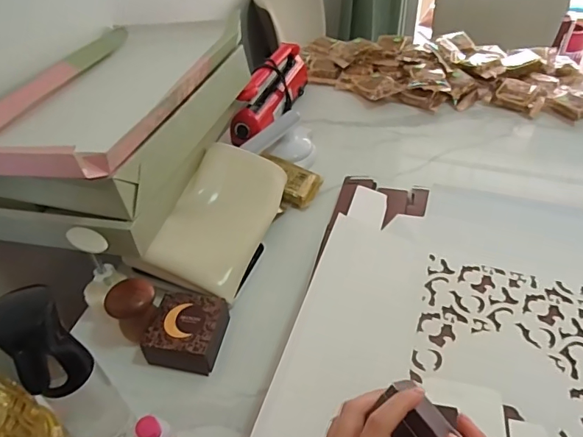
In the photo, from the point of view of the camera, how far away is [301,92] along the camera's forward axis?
42.47 inches

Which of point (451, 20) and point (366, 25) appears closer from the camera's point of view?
point (451, 20)

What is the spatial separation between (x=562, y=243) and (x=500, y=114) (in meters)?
0.408

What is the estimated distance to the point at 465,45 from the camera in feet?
3.663

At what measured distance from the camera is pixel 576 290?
613 mm

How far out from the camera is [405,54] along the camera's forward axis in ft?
3.611

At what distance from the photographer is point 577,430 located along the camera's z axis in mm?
487

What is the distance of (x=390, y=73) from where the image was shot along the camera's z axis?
1103 mm

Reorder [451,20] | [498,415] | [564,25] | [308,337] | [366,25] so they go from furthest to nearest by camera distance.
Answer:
1. [564,25]
2. [366,25]
3. [451,20]
4. [308,337]
5. [498,415]

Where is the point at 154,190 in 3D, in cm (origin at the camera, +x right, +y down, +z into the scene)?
(-18.7, -3.8, 62.9)

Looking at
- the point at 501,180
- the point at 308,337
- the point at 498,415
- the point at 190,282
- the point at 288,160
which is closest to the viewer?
the point at 498,415

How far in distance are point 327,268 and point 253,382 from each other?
178mm

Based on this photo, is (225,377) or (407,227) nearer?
(225,377)

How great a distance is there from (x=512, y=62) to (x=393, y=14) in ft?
2.976

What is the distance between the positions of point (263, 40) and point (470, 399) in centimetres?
127.5

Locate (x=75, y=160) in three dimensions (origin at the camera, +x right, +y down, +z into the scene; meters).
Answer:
(-0.239, -0.064, 0.510)

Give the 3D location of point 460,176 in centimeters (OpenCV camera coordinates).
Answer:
(30.7, -7.6, 81.9)

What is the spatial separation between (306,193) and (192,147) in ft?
0.728

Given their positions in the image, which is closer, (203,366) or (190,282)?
(203,366)

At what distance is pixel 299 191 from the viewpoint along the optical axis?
809 millimetres

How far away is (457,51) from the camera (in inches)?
43.59

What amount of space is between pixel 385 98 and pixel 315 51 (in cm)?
28.4

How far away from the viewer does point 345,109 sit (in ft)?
3.368
